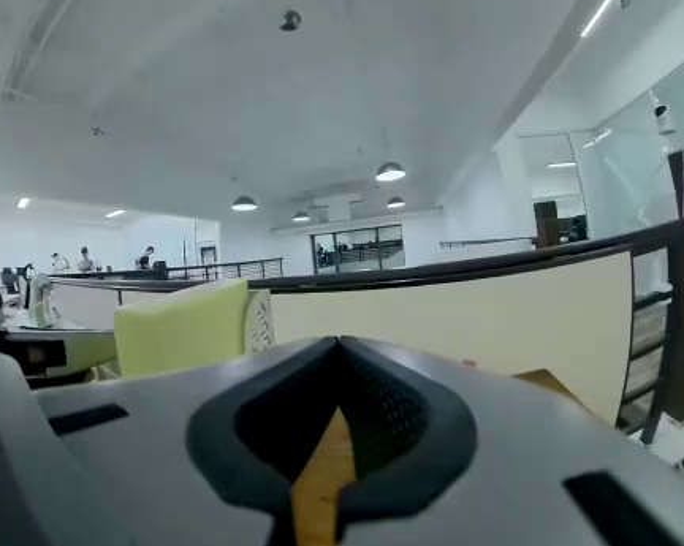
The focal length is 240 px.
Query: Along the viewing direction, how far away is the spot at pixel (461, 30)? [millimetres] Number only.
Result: 1549
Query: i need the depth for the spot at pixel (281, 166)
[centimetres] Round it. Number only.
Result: 489
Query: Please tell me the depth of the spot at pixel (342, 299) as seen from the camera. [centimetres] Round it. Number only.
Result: 59
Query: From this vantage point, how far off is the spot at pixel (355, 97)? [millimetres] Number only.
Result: 2885
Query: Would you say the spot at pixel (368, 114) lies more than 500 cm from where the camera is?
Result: Nope
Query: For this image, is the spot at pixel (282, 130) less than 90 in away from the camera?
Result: Nope
